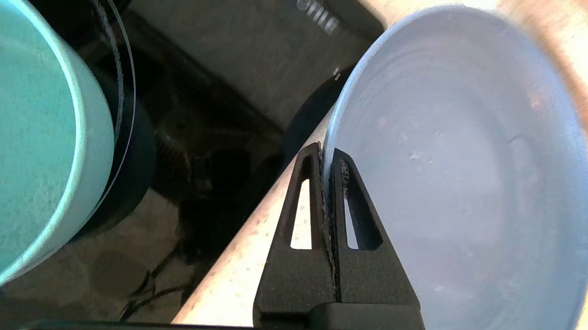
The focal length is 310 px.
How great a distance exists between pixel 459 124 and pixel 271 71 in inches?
4.61

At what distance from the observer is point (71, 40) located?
148 mm

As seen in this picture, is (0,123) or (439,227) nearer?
(0,123)

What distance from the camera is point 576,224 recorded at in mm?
188

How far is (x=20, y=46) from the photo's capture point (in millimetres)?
130

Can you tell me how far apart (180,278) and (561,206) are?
226mm

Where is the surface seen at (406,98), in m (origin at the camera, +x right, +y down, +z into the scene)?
(0.062, -0.037, 0.178)

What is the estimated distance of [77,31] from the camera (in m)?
0.15

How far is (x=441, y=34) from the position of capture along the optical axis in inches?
6.67

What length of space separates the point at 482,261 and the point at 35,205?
0.797 feet

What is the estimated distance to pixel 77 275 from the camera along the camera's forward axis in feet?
0.49

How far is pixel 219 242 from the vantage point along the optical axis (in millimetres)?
165

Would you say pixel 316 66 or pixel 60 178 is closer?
pixel 60 178

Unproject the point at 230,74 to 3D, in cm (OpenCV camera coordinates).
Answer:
(-3.4, -4.9, 16.9)

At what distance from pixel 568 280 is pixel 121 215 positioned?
249 mm

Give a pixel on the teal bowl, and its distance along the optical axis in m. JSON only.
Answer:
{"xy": [27, 136], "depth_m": 0.136}

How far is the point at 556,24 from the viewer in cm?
19.6
